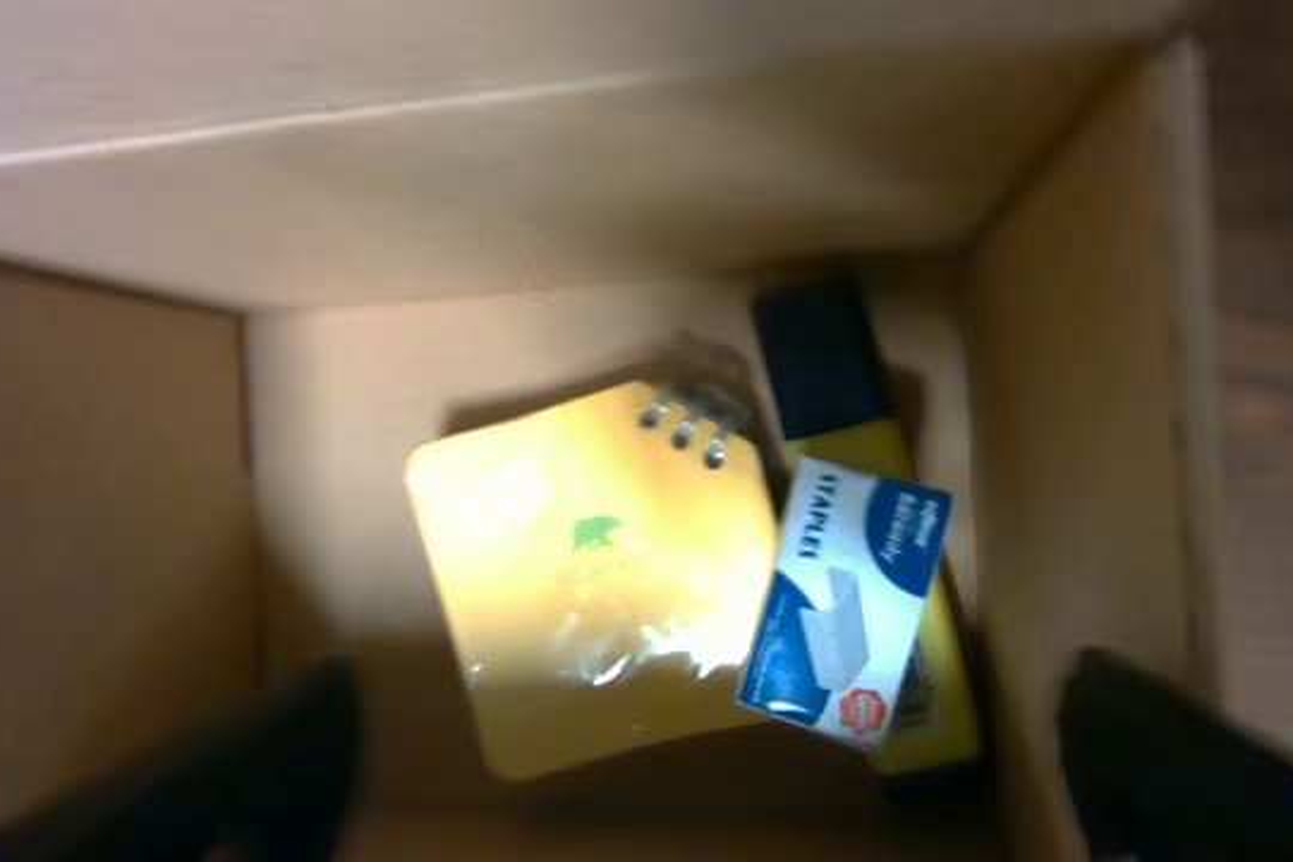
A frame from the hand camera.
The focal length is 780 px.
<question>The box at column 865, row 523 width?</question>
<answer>2.8 centimetres</answer>
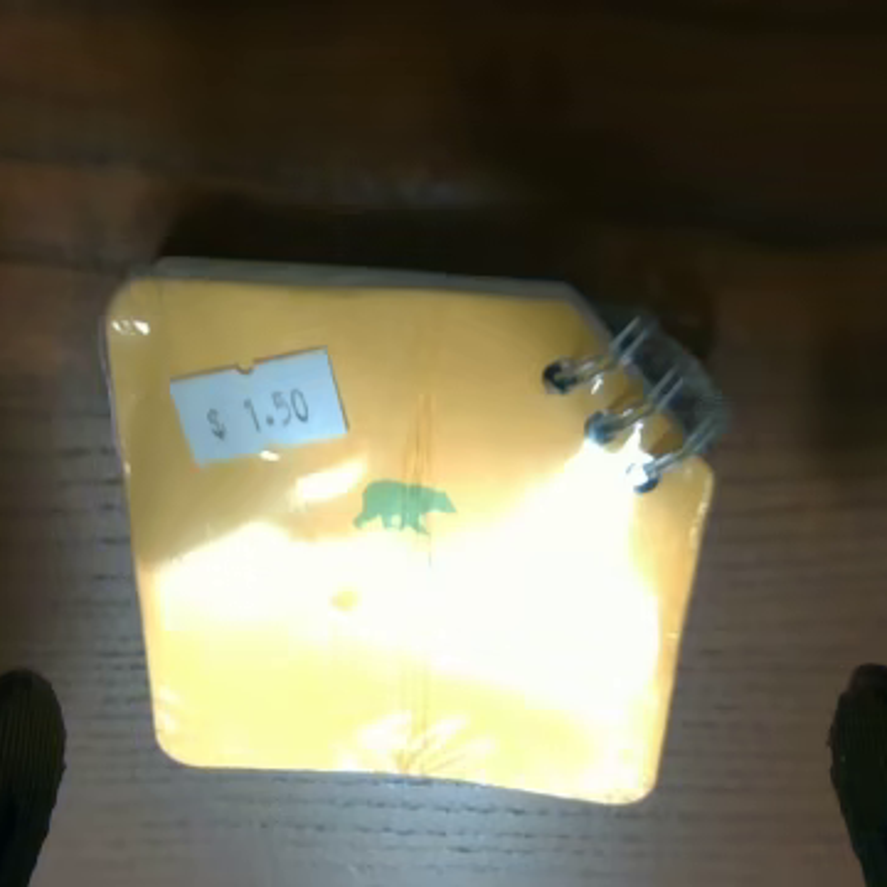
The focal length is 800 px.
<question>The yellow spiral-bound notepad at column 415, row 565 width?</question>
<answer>7.7 centimetres</answer>
